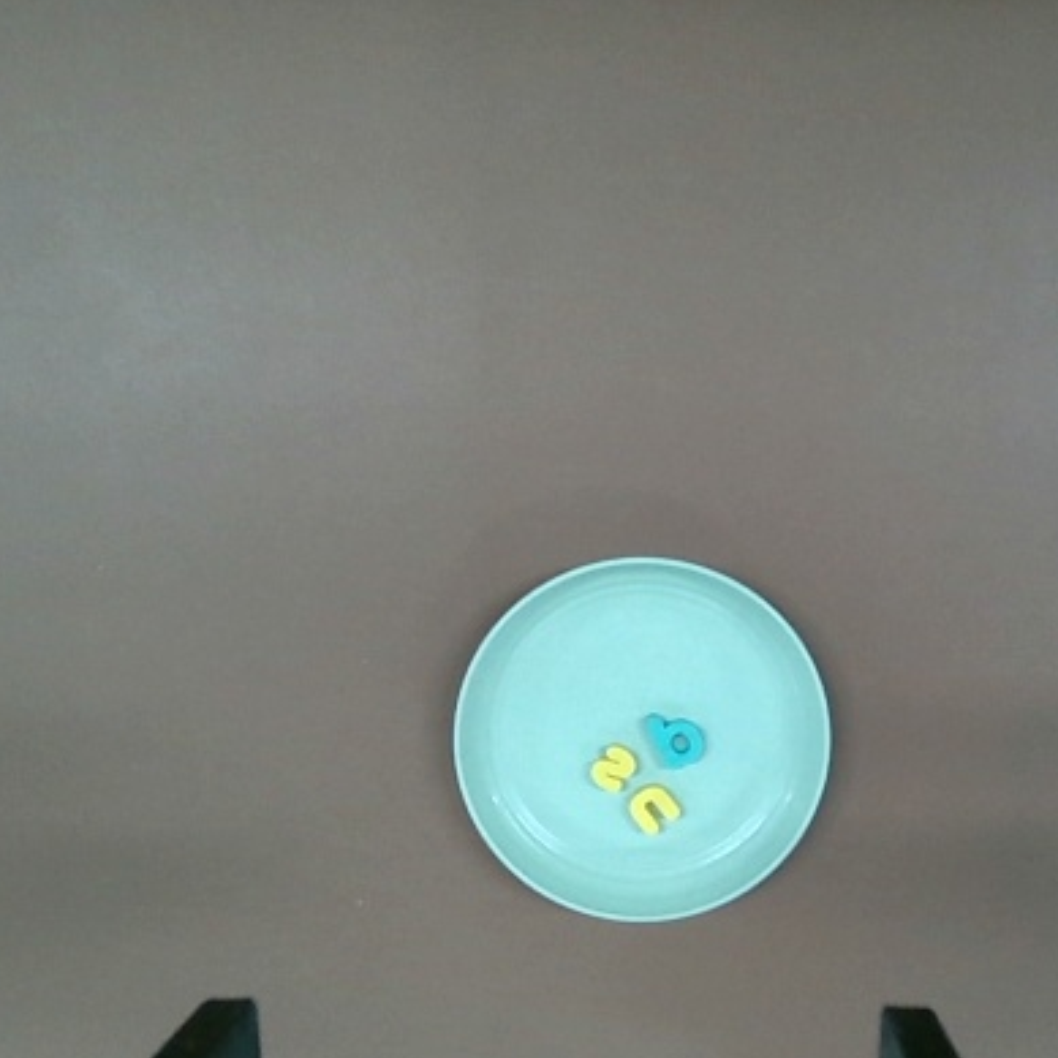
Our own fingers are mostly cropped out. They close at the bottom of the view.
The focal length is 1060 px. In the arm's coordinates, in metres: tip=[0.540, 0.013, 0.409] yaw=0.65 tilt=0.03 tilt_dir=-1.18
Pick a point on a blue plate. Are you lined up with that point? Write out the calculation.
Blue plate: at (645, 708)
Going straight down, the gripper lands at: (626, 650)
Gap right in the image ≈ 0.009 m
Gap up in the image ≈ -0.032 m
Image right, in the arm's axes = (cos(yaw), sin(yaw)) = (cos(0.65), sin(0.65)) = (0.796, 0.605)
Image up, in the arm's axes = (-sin(yaw), cos(yaw)) = (-0.605, 0.796)
Move = gap right · image right + gap up · image up = 0.009 · (0.796, 0.605) + (-0.032) · (-0.605, 0.796) = (0.027, -0.020) m
Goal = tip + move = (0.540, 0.013) + (0.027, -0.020) = (0.567, -0.007) m
Distance to move = √(0.027² + (-0.020)²) = 0.034 m
Lined up (within 0.02 m)? 0.034 ≥ 0.02, so no
